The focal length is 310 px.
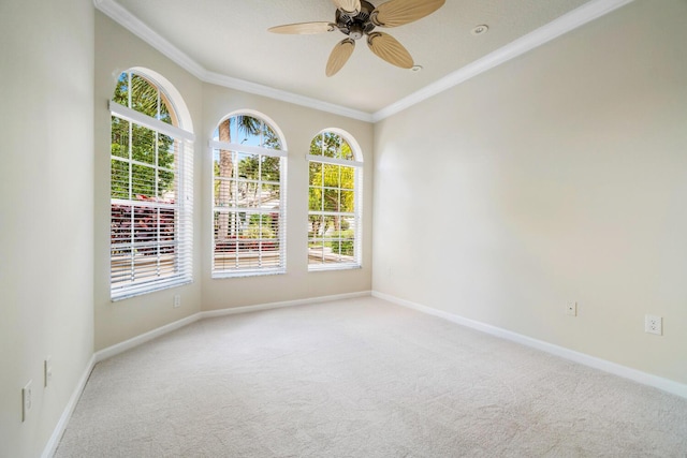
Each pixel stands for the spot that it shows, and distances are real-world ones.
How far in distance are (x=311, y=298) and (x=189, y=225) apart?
1.92 metres

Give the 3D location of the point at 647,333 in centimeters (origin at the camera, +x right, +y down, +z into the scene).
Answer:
(219, 75, 227)

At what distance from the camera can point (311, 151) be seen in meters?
4.58

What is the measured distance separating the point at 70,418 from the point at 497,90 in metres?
4.30

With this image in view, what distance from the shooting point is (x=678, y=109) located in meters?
2.13

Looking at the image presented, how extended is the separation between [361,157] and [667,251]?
145 inches

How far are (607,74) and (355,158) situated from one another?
10.4 feet

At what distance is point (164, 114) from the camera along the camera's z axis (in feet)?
10.9

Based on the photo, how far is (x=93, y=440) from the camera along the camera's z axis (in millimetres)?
1637

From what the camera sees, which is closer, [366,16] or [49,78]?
[49,78]

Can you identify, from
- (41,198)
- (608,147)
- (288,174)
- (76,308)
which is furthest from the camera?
(288,174)

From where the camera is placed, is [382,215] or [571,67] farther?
[382,215]

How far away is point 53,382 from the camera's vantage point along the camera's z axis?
5.25 ft

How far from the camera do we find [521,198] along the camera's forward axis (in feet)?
10.1

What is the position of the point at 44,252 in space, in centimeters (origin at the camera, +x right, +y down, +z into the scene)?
(-141, 11, 149)

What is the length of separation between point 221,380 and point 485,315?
104 inches

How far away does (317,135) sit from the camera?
462cm

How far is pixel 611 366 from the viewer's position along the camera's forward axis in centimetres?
243

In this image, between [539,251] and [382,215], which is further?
[382,215]

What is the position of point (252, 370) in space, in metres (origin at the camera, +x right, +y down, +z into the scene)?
(-0.70, 1.10, 2.45)

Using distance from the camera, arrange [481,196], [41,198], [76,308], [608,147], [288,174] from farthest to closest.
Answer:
[288,174], [481,196], [608,147], [76,308], [41,198]

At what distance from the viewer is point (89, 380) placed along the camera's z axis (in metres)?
2.26

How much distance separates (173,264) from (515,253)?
355cm
